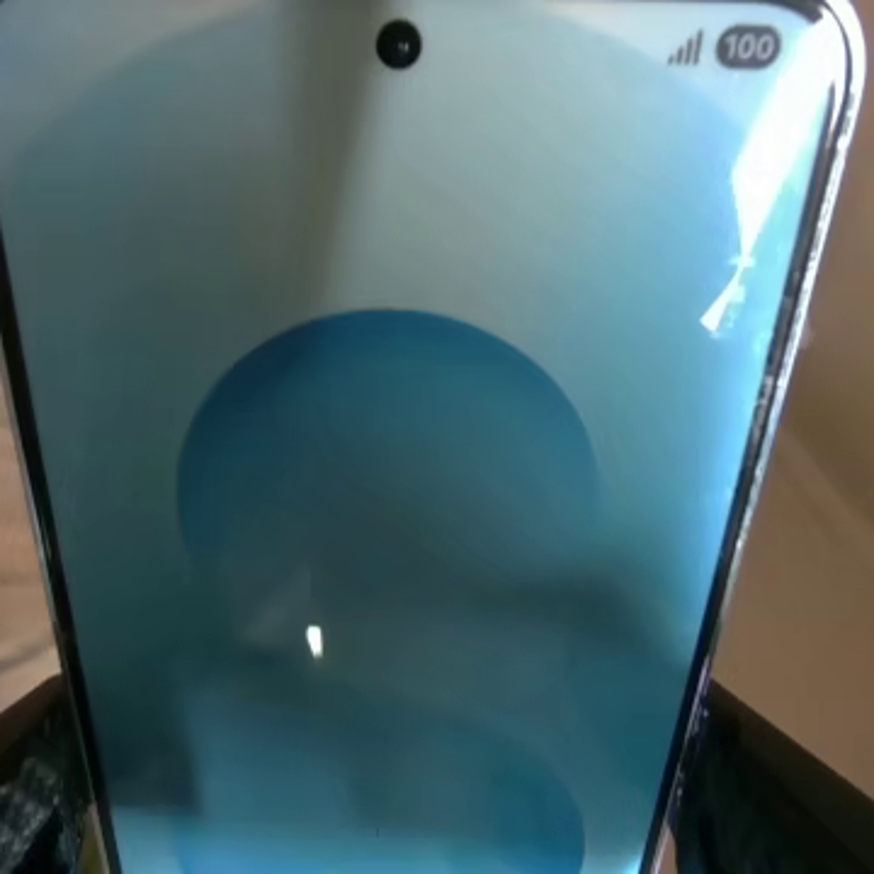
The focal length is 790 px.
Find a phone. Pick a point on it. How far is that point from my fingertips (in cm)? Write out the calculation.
Where the fingertips would meet: pixel (382, 717), depth ≈ 9.5 cm
Phone: pixel (401, 239), depth ≈ 6.6 cm
Ahead = object depth - fingertip depth = 6.6 - 9.5 = -2.9 cm
Right of the fingertips ≈ 0.2 cm
Down from the fingertips ≈ -5.1 cm
Straight-line distance = √(ahead² + right² + down²) = √((-2.9)² + 0.2² + (-5.1)²) = 5.9 cm
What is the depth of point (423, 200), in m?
0.065
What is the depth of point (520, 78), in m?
0.061
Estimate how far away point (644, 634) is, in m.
0.081
